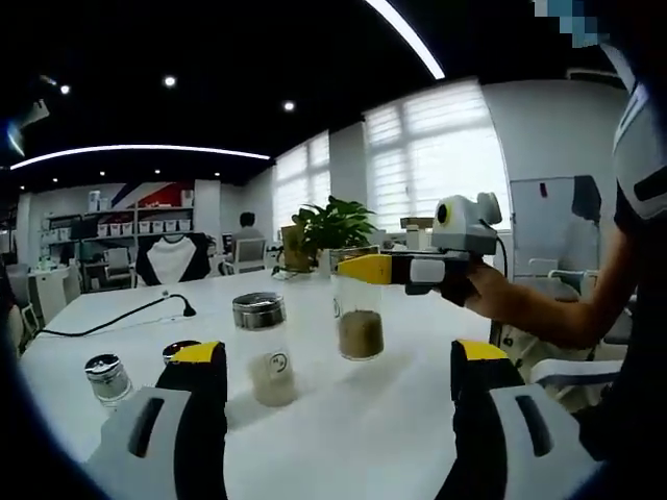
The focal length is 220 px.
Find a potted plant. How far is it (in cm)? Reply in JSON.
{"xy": [337, 226], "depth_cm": 90.8}
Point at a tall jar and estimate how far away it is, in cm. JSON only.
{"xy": [261, 317], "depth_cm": 18.5}
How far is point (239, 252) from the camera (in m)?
2.394
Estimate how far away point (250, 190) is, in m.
4.999
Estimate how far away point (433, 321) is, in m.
0.400
